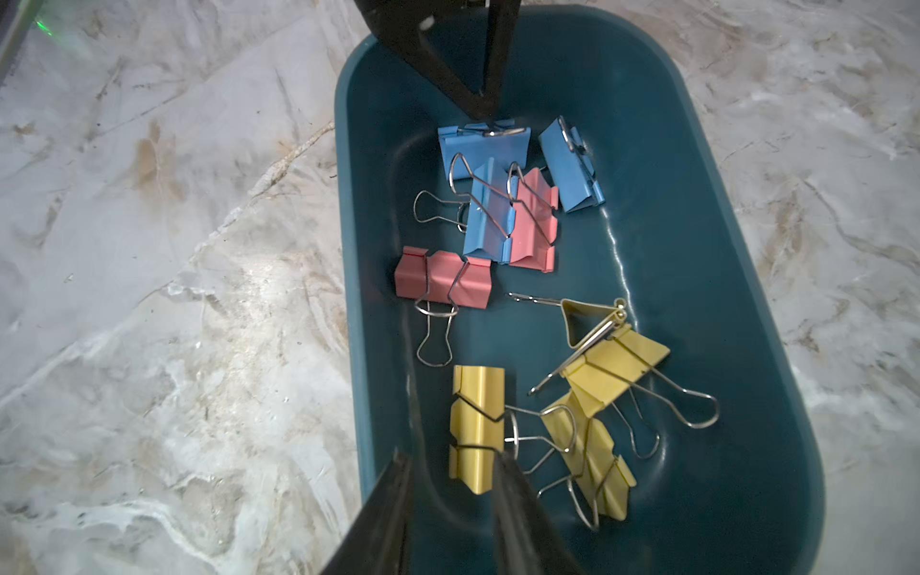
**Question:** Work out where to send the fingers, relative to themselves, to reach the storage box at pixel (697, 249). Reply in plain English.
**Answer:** It's 114 mm to the right, 34 mm up and 81 mm forward.

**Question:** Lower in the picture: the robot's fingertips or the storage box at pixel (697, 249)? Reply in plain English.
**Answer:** The robot's fingertips are lower in the picture.

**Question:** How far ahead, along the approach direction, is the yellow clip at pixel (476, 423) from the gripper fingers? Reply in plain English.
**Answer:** Looks like 52 mm.

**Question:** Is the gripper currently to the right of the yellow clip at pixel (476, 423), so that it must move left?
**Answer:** no

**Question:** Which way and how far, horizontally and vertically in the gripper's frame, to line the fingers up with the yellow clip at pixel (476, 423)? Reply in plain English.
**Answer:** The sideways and vertical offset from the gripper's axis to the yellow clip at pixel (476, 423) is 10 mm to the right and 41 mm down.

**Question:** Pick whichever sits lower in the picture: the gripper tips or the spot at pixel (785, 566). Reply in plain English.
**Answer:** In the picture, the spot at pixel (785, 566) appears lower than the gripper tips.

